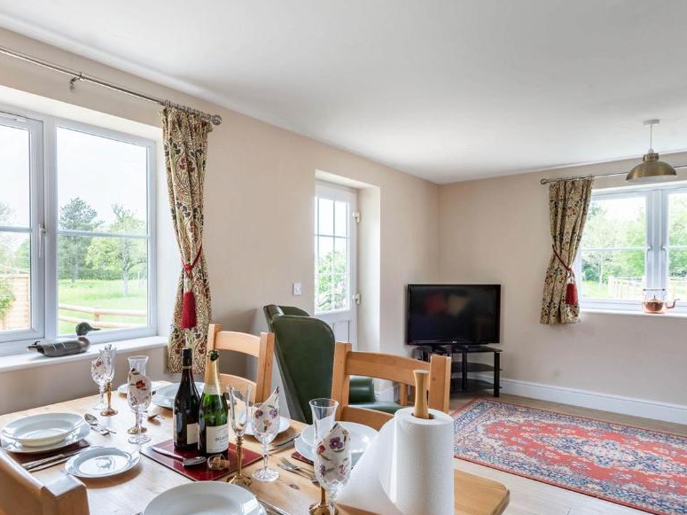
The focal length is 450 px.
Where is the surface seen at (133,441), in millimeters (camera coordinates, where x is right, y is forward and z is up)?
(-681, 1409, -597)

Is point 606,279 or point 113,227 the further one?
point 606,279

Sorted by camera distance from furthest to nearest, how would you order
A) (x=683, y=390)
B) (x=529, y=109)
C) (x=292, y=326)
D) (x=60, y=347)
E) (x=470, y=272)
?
(x=470, y=272), (x=683, y=390), (x=529, y=109), (x=292, y=326), (x=60, y=347)

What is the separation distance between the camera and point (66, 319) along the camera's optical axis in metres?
2.33

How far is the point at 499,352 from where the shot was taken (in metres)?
4.98

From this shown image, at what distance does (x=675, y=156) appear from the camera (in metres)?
4.25

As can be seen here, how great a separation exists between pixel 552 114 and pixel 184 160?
8.10ft

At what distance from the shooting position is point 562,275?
15.3 feet

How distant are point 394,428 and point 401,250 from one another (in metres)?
3.93

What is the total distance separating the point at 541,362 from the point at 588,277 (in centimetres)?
100

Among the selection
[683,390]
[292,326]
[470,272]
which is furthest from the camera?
[470,272]

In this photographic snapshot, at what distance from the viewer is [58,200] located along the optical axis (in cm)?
230

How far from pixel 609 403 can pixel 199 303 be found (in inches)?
161

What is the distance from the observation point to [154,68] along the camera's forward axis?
2421mm

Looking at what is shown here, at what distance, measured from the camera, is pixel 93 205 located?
2.46m

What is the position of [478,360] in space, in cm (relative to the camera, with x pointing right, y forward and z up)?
(156, 528, -120)

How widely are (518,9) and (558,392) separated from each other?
4003 millimetres

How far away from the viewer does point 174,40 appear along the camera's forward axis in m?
2.12

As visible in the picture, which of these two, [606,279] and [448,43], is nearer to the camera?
[448,43]

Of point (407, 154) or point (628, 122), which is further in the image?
point (407, 154)

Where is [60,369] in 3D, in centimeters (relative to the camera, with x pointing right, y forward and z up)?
(-136, 209, -54)

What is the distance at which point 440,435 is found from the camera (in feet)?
2.92

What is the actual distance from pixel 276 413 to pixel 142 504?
14.9 inches
